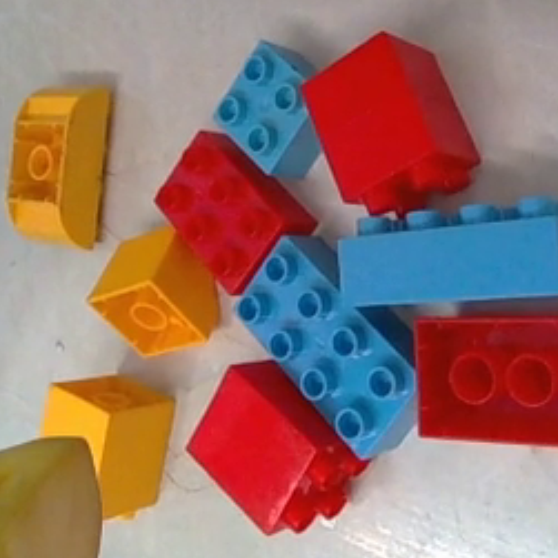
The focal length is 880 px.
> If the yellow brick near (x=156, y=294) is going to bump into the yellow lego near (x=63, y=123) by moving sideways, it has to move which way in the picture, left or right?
Left.
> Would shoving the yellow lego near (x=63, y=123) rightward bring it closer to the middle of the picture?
Yes.
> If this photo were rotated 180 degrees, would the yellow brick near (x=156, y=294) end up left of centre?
No.
